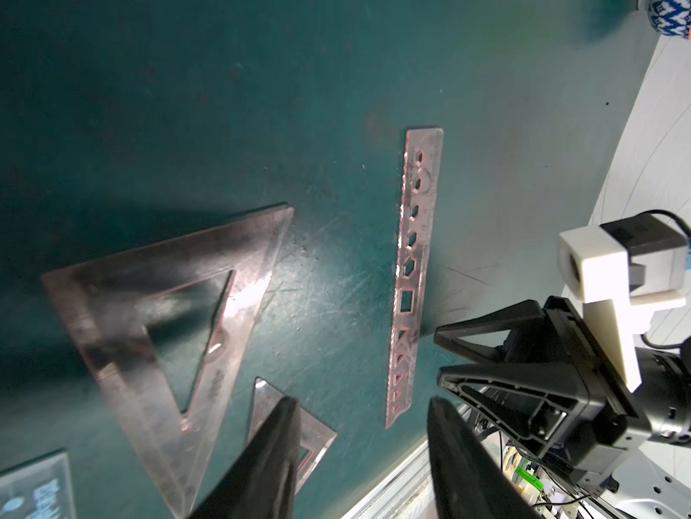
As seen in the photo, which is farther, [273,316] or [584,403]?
[584,403]

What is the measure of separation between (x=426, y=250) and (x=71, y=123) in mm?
165

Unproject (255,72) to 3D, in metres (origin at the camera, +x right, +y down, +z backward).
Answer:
(-0.028, -0.054, -0.091)

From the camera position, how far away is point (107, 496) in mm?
107

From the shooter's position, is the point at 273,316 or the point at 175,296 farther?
the point at 273,316

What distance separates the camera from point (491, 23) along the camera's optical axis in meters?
0.154

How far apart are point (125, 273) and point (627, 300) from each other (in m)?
0.216

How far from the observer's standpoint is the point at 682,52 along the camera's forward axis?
0.438 m

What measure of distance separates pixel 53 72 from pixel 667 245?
0.240 meters

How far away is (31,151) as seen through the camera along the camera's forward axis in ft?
0.226

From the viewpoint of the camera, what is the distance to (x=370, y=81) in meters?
0.117

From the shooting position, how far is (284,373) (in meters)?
0.141

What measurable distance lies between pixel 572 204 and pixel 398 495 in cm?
42.1

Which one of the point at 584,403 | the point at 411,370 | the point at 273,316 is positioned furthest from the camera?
the point at 411,370

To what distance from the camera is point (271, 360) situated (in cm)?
13.2

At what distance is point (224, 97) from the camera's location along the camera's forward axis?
8.8 cm

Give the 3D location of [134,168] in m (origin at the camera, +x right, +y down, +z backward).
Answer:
(-0.056, -0.023, -0.081)

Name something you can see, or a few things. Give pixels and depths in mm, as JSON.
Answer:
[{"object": "long stencil strip", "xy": [413, 278], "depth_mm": 187}]
